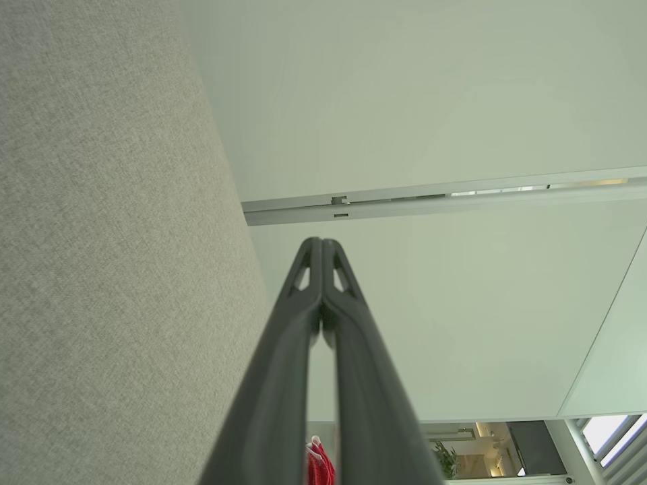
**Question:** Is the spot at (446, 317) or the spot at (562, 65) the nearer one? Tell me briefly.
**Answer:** The spot at (562, 65), it seems.

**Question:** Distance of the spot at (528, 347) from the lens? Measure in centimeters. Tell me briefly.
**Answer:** Depth: 102.7 cm.

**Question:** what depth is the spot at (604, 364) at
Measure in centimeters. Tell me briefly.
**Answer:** Looks like 106.7 cm.

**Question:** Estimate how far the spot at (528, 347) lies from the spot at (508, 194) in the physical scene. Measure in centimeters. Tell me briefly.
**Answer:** Looks like 55.5 cm.

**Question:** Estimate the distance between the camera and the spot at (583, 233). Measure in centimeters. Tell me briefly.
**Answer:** Approximately 79.0 cm.

